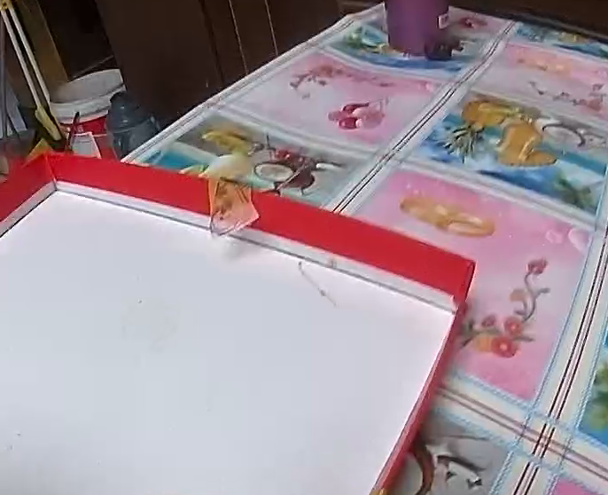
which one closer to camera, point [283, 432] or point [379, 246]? Point [283, 432]
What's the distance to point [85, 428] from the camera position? ~189 mm
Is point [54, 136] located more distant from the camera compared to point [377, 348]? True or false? True
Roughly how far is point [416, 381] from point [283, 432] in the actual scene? ~57 mm
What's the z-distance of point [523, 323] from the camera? ~233 mm
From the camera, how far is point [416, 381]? ~207 mm
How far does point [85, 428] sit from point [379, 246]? ~146 mm
